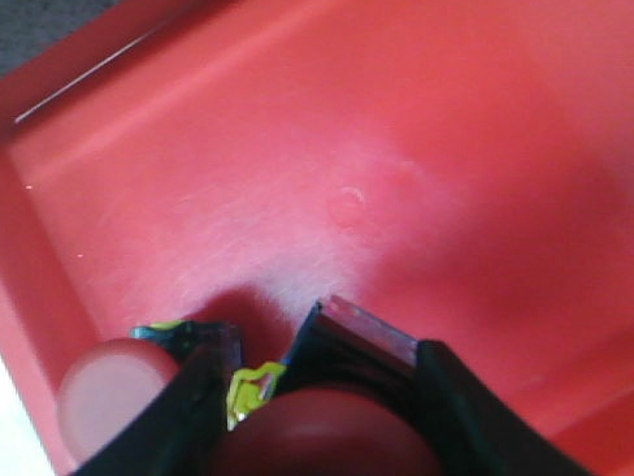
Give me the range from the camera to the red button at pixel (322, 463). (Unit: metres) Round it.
0.09 m
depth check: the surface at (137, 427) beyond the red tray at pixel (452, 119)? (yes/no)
No
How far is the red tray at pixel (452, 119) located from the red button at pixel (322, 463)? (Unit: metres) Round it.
0.18 m
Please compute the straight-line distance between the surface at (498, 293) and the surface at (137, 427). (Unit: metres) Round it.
0.18 m
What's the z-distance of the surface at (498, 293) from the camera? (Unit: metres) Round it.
0.24 m
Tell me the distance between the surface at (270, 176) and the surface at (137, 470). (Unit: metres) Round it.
0.18 m
